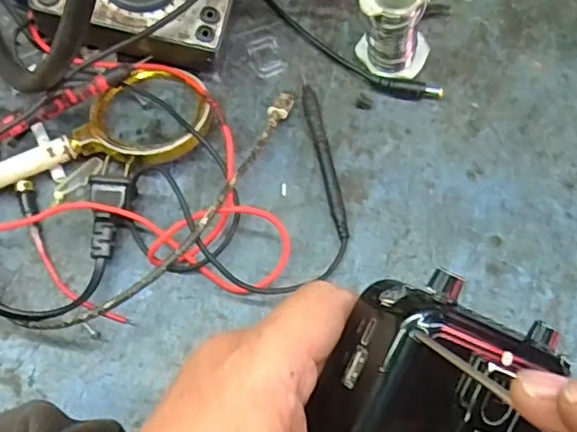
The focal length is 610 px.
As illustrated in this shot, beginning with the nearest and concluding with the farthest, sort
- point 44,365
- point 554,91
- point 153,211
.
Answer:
point 44,365, point 153,211, point 554,91

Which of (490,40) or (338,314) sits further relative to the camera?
(490,40)

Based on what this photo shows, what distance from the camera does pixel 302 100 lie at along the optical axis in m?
0.374

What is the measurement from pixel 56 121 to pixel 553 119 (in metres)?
0.304

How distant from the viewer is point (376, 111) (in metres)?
0.378

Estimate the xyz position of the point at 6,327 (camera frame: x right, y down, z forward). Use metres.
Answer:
(-0.146, 0.058, 0.321)

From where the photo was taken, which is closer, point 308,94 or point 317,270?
point 317,270

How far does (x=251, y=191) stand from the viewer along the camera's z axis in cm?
35.6

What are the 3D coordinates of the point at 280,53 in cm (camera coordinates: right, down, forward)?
(-0.5, -10.5, 39.4)

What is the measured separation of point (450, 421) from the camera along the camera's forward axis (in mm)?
220

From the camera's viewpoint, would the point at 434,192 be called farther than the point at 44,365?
Yes

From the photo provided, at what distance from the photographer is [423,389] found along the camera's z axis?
8.52 inches

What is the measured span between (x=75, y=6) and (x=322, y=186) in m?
0.160

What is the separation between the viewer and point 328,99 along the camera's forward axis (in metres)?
0.382

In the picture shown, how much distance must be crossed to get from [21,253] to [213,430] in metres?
0.190

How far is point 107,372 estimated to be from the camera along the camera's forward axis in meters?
0.312

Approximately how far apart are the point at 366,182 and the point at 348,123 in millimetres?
41

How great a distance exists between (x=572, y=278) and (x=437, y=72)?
6.00 inches

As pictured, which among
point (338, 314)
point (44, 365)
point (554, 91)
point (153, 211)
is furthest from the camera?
point (554, 91)

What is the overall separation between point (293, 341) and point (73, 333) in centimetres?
15.3

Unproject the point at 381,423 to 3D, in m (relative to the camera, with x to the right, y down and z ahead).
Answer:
(0.033, 0.073, 0.214)

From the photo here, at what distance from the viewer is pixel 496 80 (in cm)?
38.8

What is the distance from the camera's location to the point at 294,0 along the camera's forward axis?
0.413 meters
